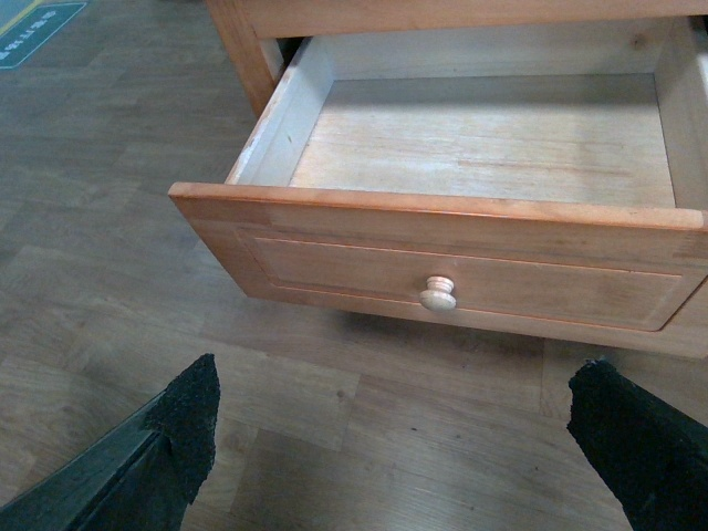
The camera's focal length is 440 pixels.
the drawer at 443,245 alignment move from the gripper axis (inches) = right 1.7, down 1.9
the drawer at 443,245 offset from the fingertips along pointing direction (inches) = 6.3
